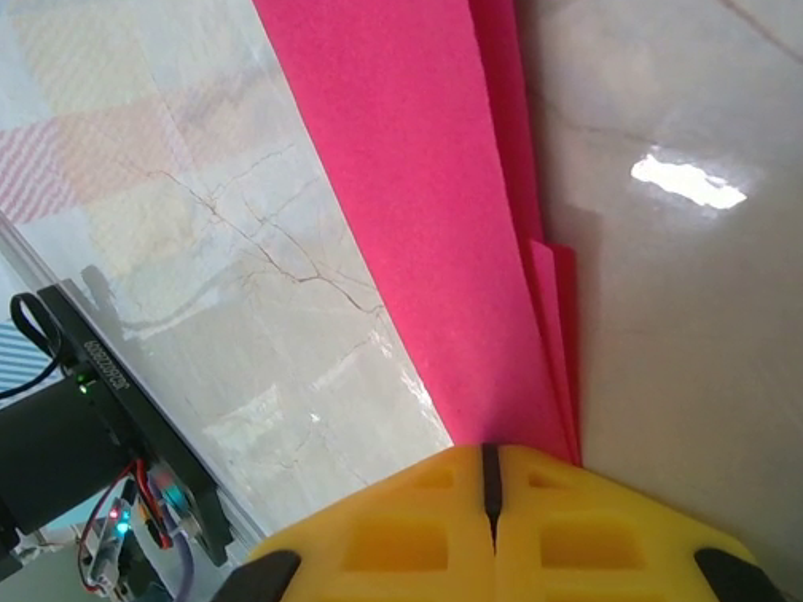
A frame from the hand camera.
Operator: Depth reading at the layered paper seen at [399, 101] (mm)?
Robot: 71
Operator: In image space from the wrist cam, does the gripper go up or down toward the lit circuit board seen at [115, 512]?
Robot: down
Operator: What distance along the pointing axis separates the jaws from the lit circuit board seen at [115, 512] (mm)?
Robot: 176
Operator: In image terms, is the layered paper seen at [399, 101] left of the end effector? Yes or no?
Robot: Yes.
Operator: Quick one: lateral offset from the jaws to the lit circuit board seen at [115, 512] (mm)? Count right as positive.
Robot: -209
